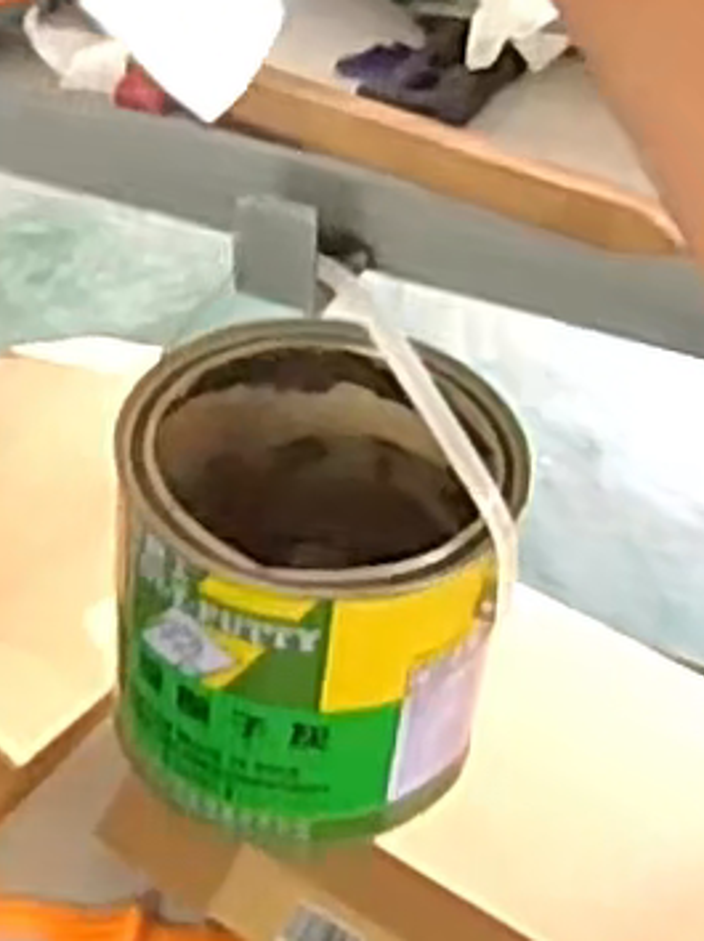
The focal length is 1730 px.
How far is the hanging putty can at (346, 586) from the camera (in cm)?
72.0
